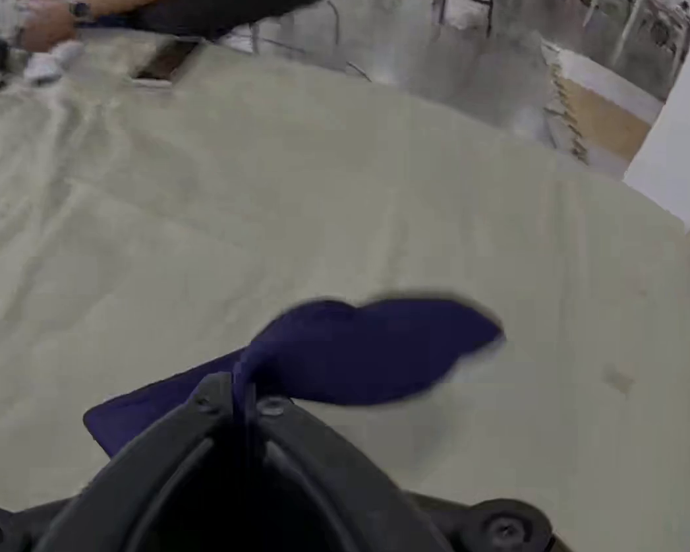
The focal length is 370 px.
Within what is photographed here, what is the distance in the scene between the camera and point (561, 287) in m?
0.37

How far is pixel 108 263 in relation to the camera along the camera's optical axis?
295 millimetres

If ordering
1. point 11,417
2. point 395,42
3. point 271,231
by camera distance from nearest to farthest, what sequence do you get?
point 11,417
point 271,231
point 395,42

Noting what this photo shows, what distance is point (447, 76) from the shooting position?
1.75 meters

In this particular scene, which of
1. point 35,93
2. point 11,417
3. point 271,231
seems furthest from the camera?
point 35,93

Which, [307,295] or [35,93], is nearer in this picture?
[307,295]

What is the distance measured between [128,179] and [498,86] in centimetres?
196.5

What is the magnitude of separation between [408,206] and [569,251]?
0.670 ft

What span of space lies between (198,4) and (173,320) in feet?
2.05

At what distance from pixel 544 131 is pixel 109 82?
5.615ft

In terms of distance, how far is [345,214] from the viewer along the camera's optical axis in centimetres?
37.7

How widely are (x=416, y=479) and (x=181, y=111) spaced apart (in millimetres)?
497

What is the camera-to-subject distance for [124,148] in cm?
38.1

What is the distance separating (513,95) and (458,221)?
174.4 cm

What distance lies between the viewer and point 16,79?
1.429ft

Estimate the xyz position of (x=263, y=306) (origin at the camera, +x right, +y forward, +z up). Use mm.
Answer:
(-66, 304, -26)

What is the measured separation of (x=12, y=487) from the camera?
0.17 m

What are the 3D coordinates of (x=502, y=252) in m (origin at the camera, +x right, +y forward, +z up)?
(0.167, 0.382, 0.020)

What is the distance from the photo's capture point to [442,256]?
0.36 meters

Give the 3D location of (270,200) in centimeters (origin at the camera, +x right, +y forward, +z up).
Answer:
(-7.5, 37.0, 7.7)

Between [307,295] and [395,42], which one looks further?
[395,42]

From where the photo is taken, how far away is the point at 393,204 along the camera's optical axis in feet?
1.29

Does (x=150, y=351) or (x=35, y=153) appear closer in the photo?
(x=150, y=351)
